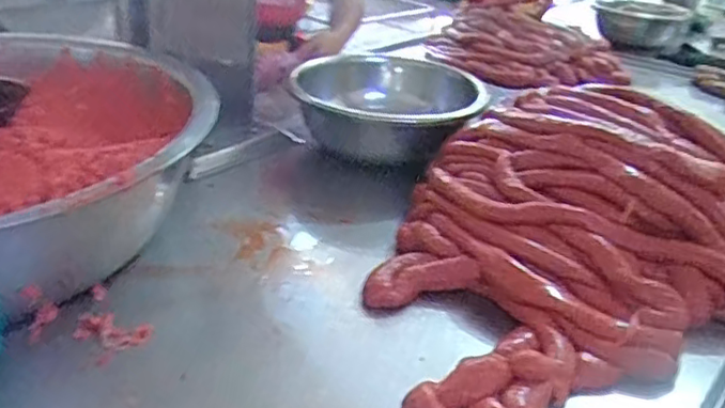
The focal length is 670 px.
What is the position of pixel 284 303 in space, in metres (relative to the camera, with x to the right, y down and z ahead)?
(-0.091, 0.117, 0.787)

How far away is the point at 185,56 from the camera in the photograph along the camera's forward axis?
103.7cm

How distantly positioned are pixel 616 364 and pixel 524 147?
0.335 metres

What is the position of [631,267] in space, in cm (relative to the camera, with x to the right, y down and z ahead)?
(31.7, 7.5, 79.0)

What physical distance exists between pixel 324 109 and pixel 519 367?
0.536 meters

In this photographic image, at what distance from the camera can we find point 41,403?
606 millimetres

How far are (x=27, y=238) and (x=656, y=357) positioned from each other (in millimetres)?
668

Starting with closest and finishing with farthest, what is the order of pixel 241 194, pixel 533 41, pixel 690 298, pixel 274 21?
pixel 690 298, pixel 241 194, pixel 274 21, pixel 533 41

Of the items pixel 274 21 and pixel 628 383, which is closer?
pixel 628 383

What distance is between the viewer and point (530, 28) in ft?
5.146

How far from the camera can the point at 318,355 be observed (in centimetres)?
70.8

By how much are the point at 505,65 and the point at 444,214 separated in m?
0.840

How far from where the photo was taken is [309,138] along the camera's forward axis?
112.5 cm

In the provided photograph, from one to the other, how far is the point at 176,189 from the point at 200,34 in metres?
0.283

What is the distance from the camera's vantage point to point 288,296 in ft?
2.633

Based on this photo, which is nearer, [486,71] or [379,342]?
[379,342]

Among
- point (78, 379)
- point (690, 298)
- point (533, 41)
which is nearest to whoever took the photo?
point (78, 379)

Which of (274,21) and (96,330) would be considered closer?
(96,330)

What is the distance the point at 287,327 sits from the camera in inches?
29.37

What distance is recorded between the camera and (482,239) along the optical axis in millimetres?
825

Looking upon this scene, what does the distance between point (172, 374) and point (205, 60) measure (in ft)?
1.803

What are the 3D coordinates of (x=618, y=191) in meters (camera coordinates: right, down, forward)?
(0.320, -0.015, 0.838)

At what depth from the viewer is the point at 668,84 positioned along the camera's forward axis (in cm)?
175.1
